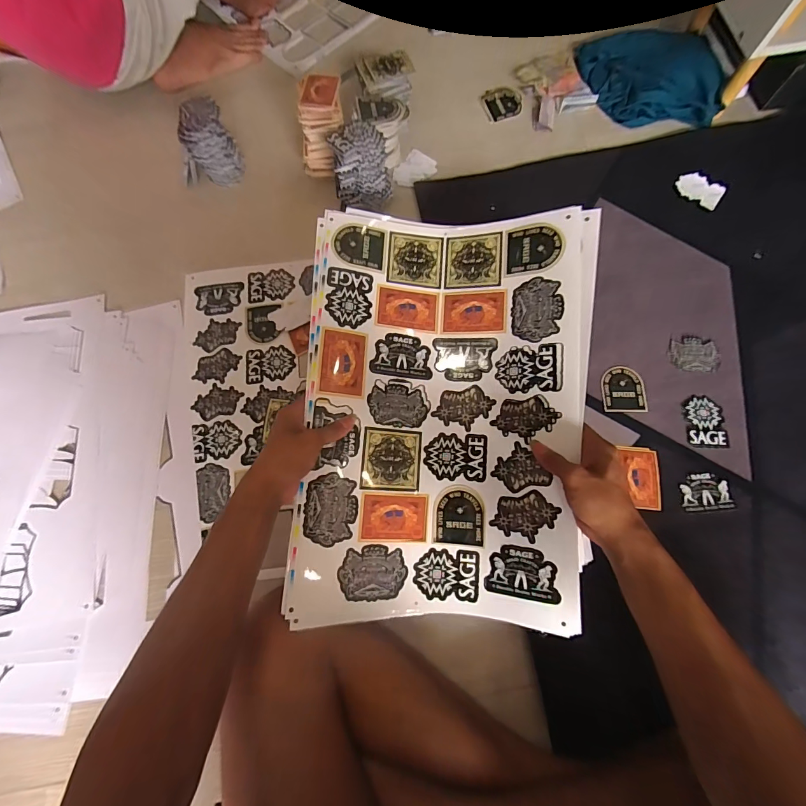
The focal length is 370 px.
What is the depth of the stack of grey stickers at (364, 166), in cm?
60.0
